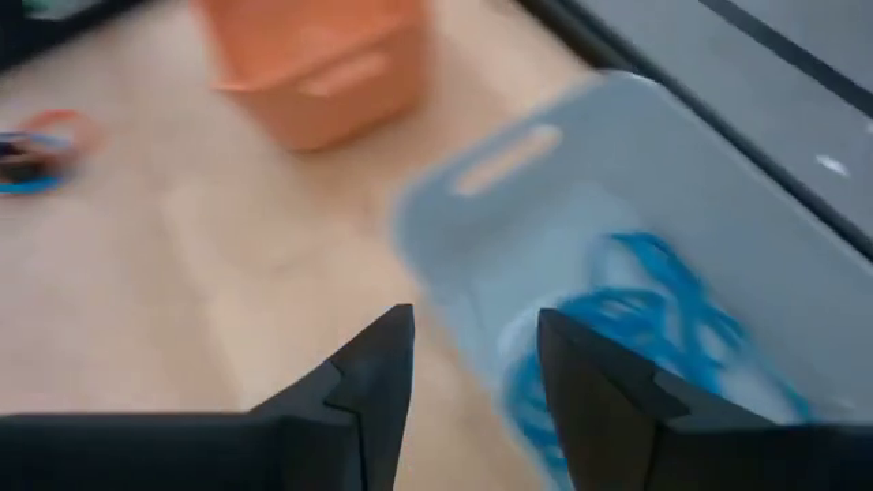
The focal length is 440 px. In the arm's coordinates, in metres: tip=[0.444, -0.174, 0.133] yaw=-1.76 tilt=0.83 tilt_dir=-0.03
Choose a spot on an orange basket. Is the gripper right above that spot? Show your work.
Orange basket: pixel (322, 59)
Spot straight below the gripper: (501, 396)
Offset right in the image ≈ -0.082 m
Offset up in the image ≈ 0.161 m
Image right, in the arm's axes = (cos(yaw), sin(yaw)) = (cos(-1.76), sin(-1.76)) = (-0.188, -0.982)
Image up, in the arm's axes = (-sin(yaw), cos(yaw)) = (0.982, -0.188)
Move = offset right × image right + offset up × image up = -0.082 × (-0.188, -0.982) + 0.161 × (0.982, -0.188) = (0.174, 0.050) m
Goal = tip + move = (0.444, -0.174) + (0.174, 0.050) = (0.618, -0.124) m
Distance to move = √(0.174² + 0.050²) = 0.181 m
Lined up (within 0.02 m)? 0.181 ≥ 0.02, so no
